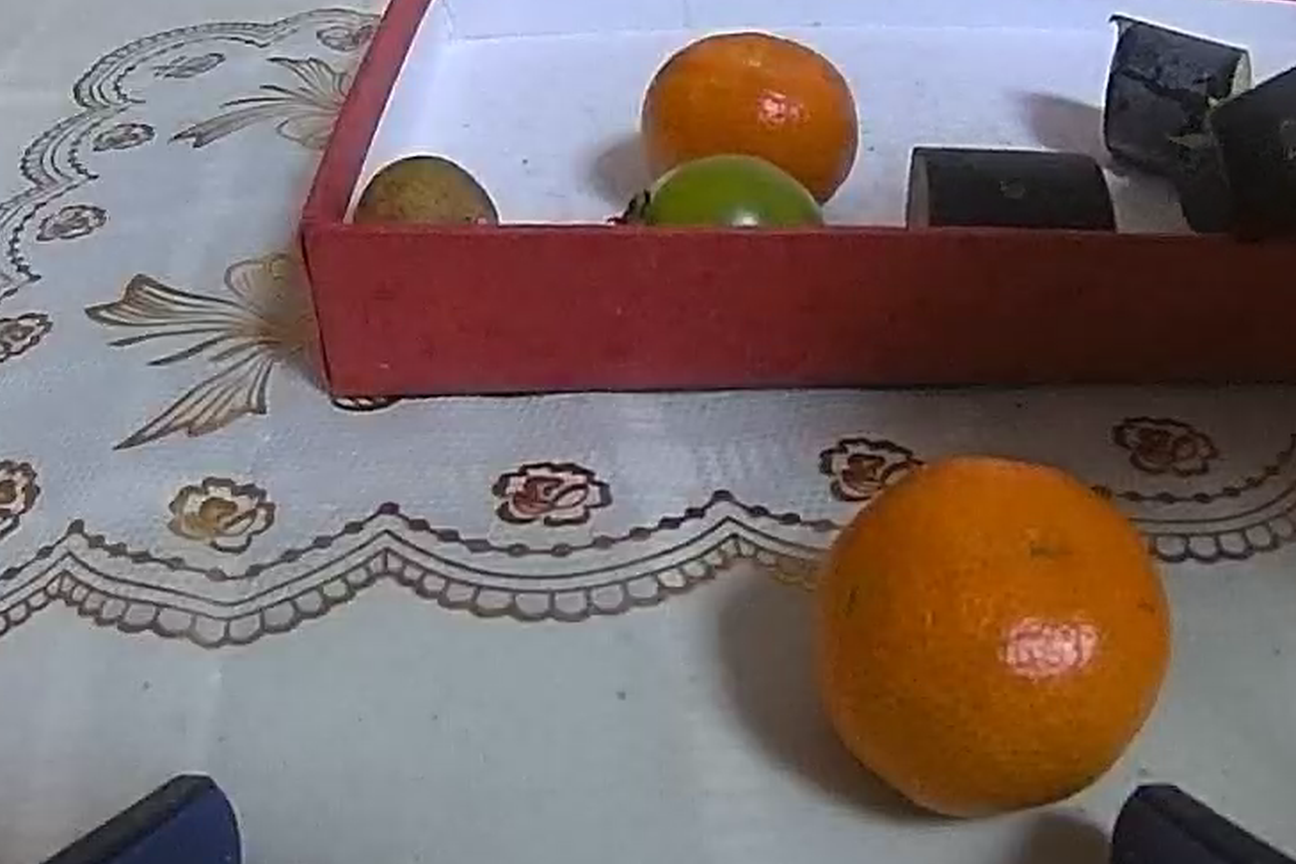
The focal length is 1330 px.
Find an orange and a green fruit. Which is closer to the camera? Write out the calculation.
Orange: at (985, 605), depth ≈ 13.9 cm
Green fruit: at (729, 187), depth ≈ 21.6 cm
Compare the depths: 13.9 < 21.6
Closer to the camera: orange
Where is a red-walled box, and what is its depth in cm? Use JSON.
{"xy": [521, 43], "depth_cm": 34.8}
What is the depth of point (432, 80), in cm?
32.6
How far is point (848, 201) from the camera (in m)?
0.28
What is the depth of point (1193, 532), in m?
0.20
